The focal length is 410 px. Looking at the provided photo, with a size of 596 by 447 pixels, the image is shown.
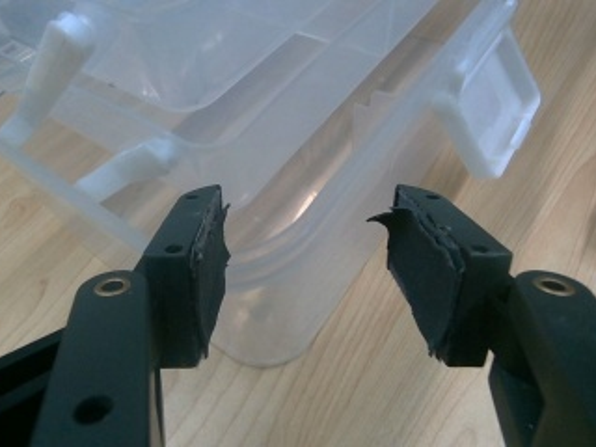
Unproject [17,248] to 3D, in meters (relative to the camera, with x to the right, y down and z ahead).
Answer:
(-0.178, 0.016, 0.247)

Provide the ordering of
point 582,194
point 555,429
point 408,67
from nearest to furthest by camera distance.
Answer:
1. point 555,429
2. point 582,194
3. point 408,67

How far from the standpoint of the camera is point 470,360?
0.277 feet

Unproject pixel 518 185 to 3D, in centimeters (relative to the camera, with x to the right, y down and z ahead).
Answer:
(13.3, -2.3, 25.0)

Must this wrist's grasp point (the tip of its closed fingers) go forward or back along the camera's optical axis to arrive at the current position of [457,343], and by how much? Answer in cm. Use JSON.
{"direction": "back", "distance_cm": 2.9}

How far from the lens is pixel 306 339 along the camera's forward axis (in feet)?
0.633

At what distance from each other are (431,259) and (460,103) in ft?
0.356

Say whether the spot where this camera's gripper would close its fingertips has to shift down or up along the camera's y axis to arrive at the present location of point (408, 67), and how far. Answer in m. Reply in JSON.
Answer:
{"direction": "up", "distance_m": 0.128}

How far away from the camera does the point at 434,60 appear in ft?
0.555

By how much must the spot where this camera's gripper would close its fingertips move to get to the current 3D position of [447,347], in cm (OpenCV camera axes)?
(2.6, 2.3, -2.8)

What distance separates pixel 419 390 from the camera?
18.4cm

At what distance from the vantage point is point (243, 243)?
0.240 m

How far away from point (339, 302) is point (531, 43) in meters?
0.284

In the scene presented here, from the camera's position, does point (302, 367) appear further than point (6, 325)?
No

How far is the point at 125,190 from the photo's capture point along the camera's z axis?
26.7 centimetres

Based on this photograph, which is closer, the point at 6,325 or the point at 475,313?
the point at 475,313

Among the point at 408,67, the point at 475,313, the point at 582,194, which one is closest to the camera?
the point at 475,313

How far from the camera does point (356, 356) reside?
194 millimetres

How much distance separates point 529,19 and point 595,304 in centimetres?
38.0

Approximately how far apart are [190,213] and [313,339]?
0.125m

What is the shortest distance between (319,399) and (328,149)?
0.162 m

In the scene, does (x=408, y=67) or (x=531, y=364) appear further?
(x=408, y=67)

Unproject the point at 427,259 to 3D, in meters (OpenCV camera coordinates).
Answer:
(0.028, 0.008, 0.090)

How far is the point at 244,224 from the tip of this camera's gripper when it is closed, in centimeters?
14.0

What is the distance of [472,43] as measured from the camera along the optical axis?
16.9 centimetres

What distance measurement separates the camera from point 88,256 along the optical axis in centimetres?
24.1

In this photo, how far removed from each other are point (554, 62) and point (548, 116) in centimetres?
6.8
